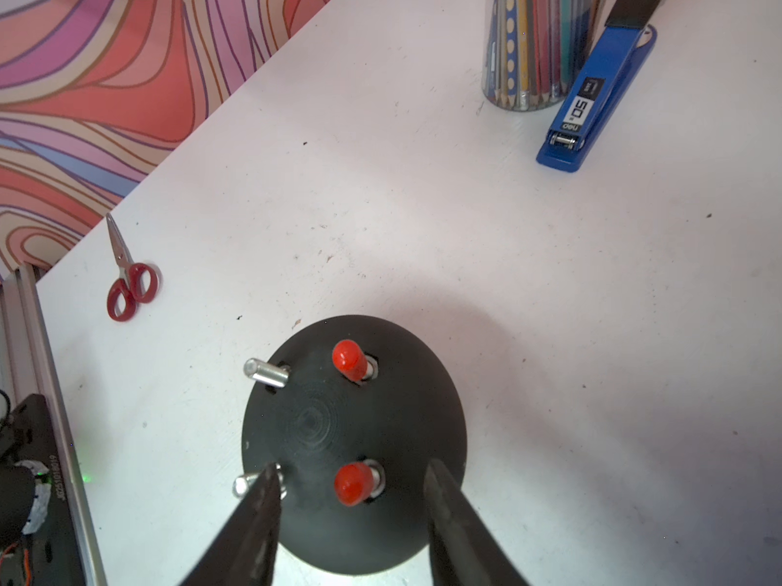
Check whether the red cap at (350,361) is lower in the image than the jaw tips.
No.
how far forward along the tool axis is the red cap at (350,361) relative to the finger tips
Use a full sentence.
Along the gripper's pointing direction, the red cap at (350,361) lies ahead of the fingertips by 39 mm.
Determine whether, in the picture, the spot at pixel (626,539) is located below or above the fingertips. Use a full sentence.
In the picture, the spot at pixel (626,539) is below the fingertips.
